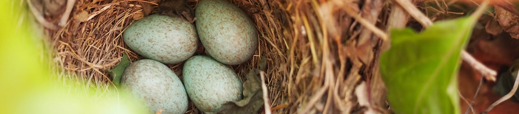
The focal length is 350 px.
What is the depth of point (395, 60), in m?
0.08
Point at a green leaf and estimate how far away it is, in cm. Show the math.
Pixel: (119, 69)
Opposite edges: (113, 82), (127, 55)
Span in the image = √((127 − 113)² + (82 − 55)²) = 30 px
Real span ≈ 1.2 cm
Depth = focal length × real span / span in the image = 350 × 1.2 / 30 = 14.0 cm
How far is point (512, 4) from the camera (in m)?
0.11
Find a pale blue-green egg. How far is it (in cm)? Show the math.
Pixel: (162, 38)
Opposite edges: (123, 34), (197, 42)
Span in the image = √((197 − 123)² + (42 − 34)²) = 74 px
Real span ≈ 2.9 cm
Depth = focal length × real span / span in the image = 350 × 2.9 / 74 = 13.7 cm
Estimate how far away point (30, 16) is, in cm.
9.8
